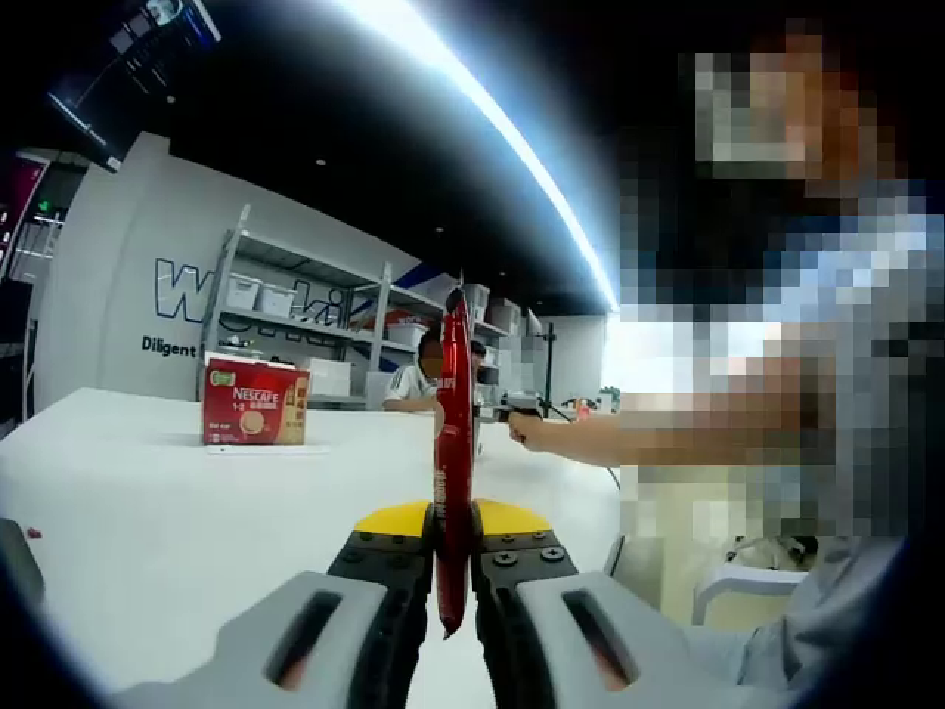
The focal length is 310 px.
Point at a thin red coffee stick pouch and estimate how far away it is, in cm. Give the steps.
Location: (454, 392)
Opposite edges: (434, 462), (471, 462)
Size in pixels = 471 − 434 = 37 px
True size ≈ 1.2 cm
Depth = focal length × true size ÷ size in pixels = 310 × 1.2 ÷ 37 = 10.1 cm
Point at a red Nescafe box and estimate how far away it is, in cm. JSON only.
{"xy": [254, 399], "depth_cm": 53.5}
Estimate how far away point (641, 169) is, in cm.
201.0
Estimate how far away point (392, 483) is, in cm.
49.3
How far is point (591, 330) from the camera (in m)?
4.90
